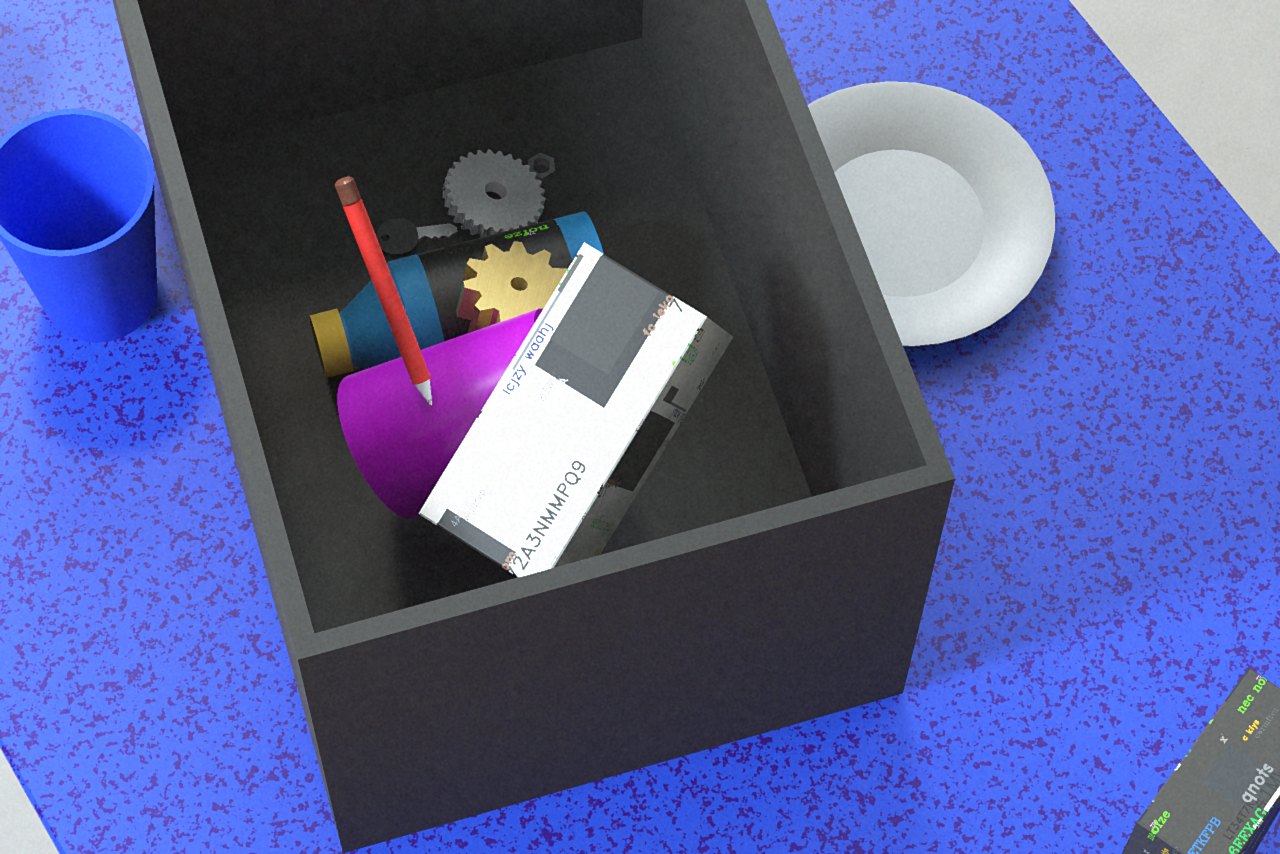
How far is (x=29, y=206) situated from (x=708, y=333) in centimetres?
36.4

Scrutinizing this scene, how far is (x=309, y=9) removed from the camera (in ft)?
4.559

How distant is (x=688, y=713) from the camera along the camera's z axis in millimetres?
1278

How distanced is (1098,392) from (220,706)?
437mm

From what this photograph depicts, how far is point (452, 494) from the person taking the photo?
1.203m

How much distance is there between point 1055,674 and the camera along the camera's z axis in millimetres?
1343

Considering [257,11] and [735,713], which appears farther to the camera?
[257,11]

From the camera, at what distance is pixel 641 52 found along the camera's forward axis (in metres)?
1.490

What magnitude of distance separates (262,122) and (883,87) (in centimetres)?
30.6

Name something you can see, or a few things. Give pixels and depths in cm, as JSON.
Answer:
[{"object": "key", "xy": [409, 236], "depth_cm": 143.6}, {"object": "box", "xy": [576, 419], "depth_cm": 119.6}]

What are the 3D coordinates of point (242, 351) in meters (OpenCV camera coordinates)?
(-0.189, -0.036, 1.410)

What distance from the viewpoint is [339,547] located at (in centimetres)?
136.4

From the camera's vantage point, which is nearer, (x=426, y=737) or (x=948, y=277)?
(x=426, y=737)

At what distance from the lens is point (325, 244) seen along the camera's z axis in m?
1.437

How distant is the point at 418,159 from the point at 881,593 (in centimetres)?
37.3

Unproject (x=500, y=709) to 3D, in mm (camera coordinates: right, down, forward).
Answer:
(-57, 115, 1209)

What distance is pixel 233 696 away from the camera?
4.374ft
